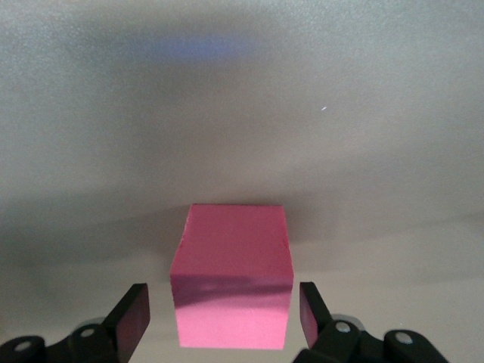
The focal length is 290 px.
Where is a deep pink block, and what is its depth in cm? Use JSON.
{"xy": [232, 275], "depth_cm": 13.6}
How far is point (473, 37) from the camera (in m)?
0.14
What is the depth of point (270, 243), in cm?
15.6
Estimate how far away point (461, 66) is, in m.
0.14
